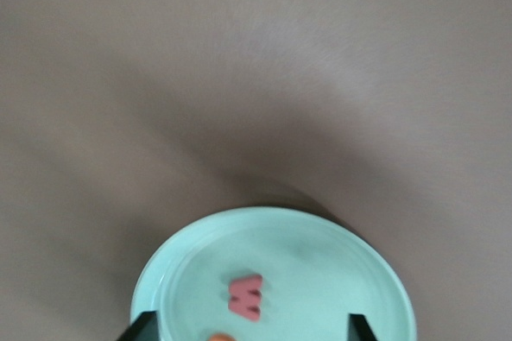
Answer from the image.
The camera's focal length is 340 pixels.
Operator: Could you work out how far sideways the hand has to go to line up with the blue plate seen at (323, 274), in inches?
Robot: Right: 1.7 in
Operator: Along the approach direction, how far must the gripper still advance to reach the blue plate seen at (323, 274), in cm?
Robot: Approx. 7.3 cm
